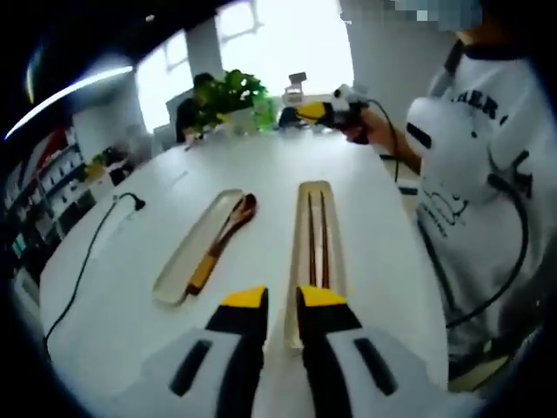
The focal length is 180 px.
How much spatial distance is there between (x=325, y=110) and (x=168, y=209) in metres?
0.38

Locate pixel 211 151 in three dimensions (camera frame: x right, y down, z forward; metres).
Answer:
(-0.303, -0.232, 0.692)

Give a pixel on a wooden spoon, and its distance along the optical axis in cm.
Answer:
(222, 242), 24.0 cm

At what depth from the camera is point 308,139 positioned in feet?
1.96

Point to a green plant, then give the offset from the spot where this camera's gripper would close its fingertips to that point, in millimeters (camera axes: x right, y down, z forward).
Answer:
[231, 92], offset (-265, -629, 641)

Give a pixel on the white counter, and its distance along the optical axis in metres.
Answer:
[261,174], 0.409 metres

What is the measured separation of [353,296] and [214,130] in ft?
4.13

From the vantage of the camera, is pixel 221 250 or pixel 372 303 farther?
pixel 221 250

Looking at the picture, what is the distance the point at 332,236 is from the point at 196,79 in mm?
1619

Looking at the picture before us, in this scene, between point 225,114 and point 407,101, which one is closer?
point 225,114

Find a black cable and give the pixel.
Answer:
[83, 271]

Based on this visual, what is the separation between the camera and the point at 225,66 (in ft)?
6.61

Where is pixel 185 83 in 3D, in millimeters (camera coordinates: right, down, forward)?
(-1686, -2125, 2252)

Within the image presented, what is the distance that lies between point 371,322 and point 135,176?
107.9 cm

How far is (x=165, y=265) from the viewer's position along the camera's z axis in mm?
207

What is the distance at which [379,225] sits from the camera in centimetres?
22.2

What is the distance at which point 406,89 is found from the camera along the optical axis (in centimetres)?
156.4

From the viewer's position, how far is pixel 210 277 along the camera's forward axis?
0.640ft

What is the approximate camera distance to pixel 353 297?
0.15 meters

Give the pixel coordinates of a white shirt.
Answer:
(512, 87)

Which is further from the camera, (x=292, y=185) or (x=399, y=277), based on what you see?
(x=292, y=185)

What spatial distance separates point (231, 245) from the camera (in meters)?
0.24
